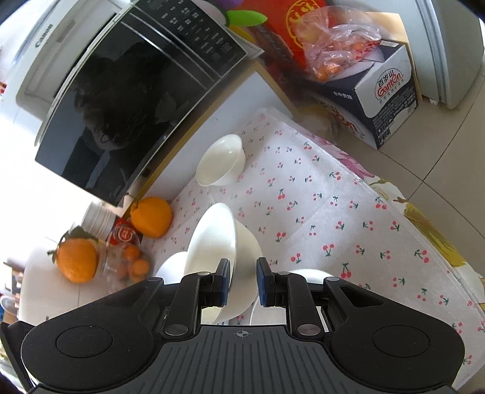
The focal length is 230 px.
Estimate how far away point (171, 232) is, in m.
0.485
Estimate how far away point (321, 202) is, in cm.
28.2
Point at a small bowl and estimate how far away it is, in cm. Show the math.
Pixel: (222, 160)
Opposite edges: (207, 186), (240, 137)
Apparent span = √((240 - 207)² + (186 - 137)²) = 59 px
Real span ≈ 10.9 cm
Depth = focal length × real span / apparent span = 230 × 10.9 / 59 = 42.5 cm
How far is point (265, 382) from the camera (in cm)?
3.9
